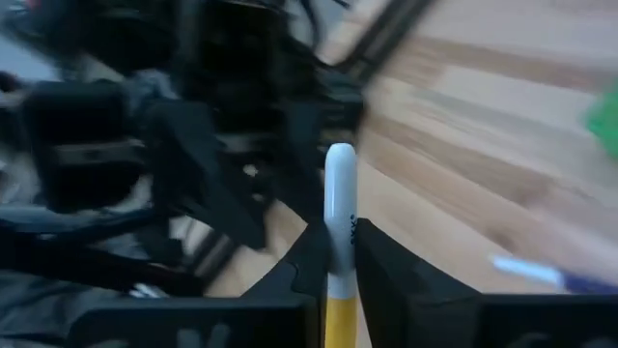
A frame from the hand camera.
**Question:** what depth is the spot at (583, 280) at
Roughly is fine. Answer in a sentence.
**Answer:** The spot at (583, 280) lies at roughly 242 mm from the camera.

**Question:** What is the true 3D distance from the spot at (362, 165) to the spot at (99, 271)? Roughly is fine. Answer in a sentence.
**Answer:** The spot at (362, 165) and the spot at (99, 271) are 366 mm apart.

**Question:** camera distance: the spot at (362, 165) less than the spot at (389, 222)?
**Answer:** No.

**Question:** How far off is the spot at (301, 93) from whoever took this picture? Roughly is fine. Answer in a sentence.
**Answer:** As far as I can tell, the spot at (301, 93) is 195 mm from the camera.

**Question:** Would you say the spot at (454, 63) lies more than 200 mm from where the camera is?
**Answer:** Yes.

